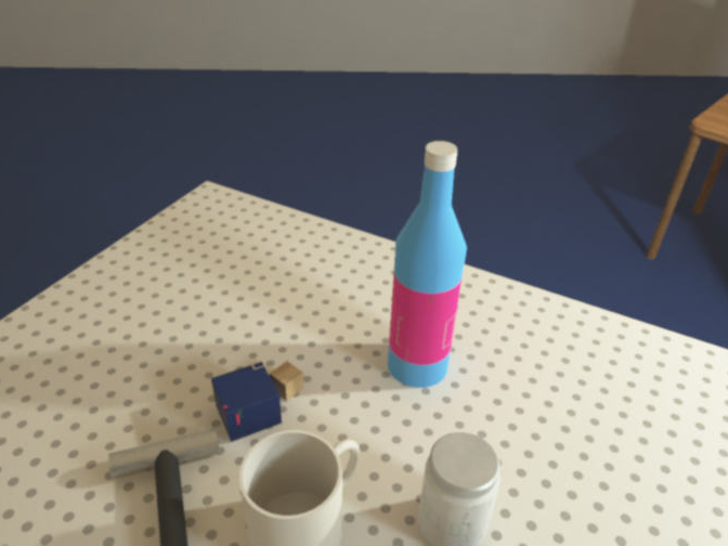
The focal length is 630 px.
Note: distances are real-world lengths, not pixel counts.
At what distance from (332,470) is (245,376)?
0.561ft

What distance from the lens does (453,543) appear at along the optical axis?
0.586 m

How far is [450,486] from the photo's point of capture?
541 millimetres

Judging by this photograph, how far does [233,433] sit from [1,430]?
262 mm

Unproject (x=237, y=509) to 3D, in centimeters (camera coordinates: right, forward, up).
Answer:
(-12.7, 63.2, -23.8)

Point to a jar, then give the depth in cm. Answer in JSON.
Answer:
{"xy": [458, 490], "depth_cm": 53.9}

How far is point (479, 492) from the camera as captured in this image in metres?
0.541

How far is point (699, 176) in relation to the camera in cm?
245.7

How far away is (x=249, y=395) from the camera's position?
68.5 cm

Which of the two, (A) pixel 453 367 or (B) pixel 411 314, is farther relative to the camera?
(A) pixel 453 367

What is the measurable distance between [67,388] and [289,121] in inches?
85.05

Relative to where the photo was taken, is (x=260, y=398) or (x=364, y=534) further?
(x=260, y=398)

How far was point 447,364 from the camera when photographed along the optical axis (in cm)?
77.2

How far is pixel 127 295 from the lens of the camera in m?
0.886

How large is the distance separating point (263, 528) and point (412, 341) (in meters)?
0.271

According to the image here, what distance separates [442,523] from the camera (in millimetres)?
573

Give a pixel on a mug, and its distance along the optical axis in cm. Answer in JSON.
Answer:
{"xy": [296, 488], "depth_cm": 64.0}

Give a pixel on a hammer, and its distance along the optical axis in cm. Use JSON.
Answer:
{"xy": [166, 476], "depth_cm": 63.1}

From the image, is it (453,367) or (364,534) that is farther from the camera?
(453,367)

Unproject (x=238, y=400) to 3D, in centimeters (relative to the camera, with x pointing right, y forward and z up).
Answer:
(-13.5, 68.0, -13.8)

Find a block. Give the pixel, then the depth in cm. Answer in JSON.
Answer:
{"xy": [287, 380], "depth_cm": 73.1}
